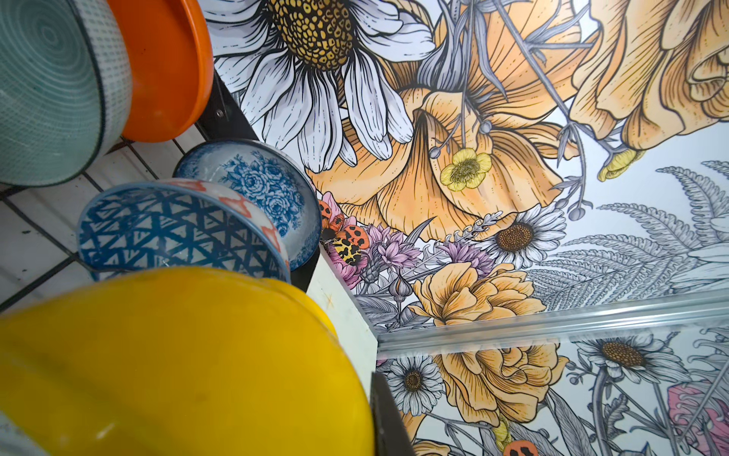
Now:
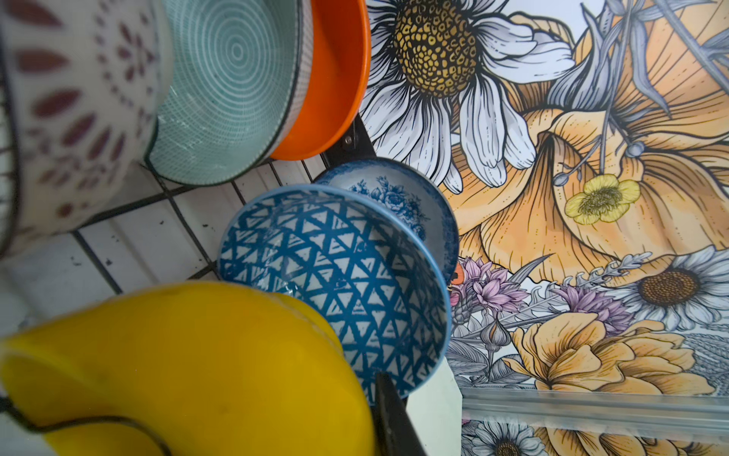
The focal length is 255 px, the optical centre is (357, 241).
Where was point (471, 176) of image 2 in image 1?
[362, 149]
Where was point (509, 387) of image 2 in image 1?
[415, 328]
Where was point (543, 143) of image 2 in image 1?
[418, 120]
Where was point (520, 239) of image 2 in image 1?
[409, 205]
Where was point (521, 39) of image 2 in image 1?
[389, 17]
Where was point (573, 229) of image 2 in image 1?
[447, 195]
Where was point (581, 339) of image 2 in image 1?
[462, 283]
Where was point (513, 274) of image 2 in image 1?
[407, 236]
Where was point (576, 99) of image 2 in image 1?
[439, 80]
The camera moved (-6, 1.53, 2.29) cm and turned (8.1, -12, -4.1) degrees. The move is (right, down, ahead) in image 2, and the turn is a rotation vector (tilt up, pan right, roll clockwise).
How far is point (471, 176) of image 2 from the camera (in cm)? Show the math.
Match in image 1: (362, 149)
Lens distortion: small
With the camera's turn undone = (362, 149) rotated by (-8.1, 12, 4.1) degrees = (421, 189)
Disparity in x = 421 - 471 = -50 px
Pixels from centre = 421 - 357 = 64 px
Depth = (focal length · move right - pixels from centre · move ahead) / disparity = (255 · (-6) - 64 · 2.29) / (-50) = (-1530 - 146.56) / (-50) = -1676.56 / (-50) = 33.5 cm
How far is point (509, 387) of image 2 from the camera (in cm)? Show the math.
Match in image 1: (415, 328)
Lens distortion: small, but non-square pixels can throw off triangulation
Depth ≈ 49.3 cm
